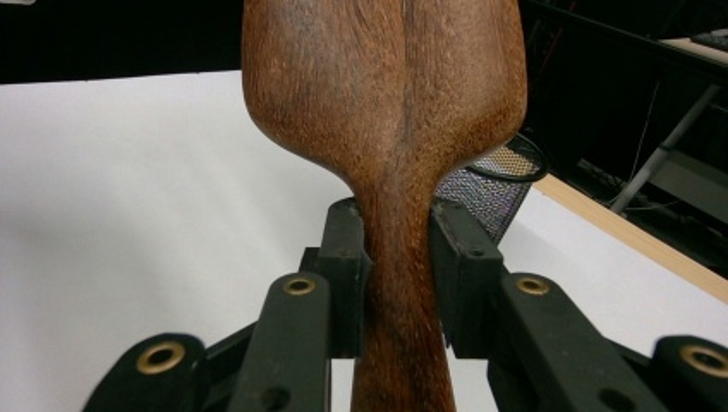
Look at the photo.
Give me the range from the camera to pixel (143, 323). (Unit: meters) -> Roughly 0.220 meters.
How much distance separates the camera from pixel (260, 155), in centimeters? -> Approximately 37.9 centimeters.
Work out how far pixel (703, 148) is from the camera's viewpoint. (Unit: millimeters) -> Its depth is about 1509 millimeters.
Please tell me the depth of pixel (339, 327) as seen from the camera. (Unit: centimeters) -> Looks like 7.2 centimeters.
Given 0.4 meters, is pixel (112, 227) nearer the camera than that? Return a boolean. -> true
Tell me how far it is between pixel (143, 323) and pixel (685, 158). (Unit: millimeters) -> Close to 1670 millimeters.
